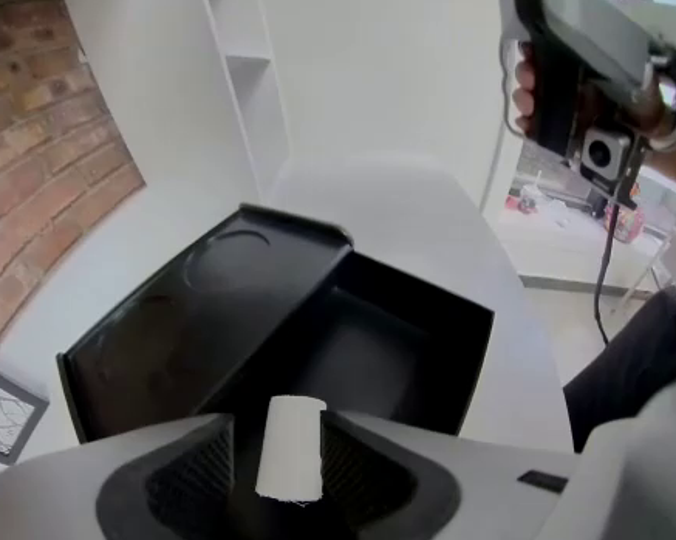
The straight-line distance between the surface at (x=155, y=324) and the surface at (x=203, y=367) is 6 cm.
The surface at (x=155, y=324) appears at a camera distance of 14 cm.
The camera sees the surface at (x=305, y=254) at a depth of 20 cm.
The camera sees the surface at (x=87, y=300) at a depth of 18 cm.
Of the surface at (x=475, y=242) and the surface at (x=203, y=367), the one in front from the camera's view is the surface at (x=203, y=367).
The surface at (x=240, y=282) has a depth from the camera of 17 cm.
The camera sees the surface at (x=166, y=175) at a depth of 34 cm.
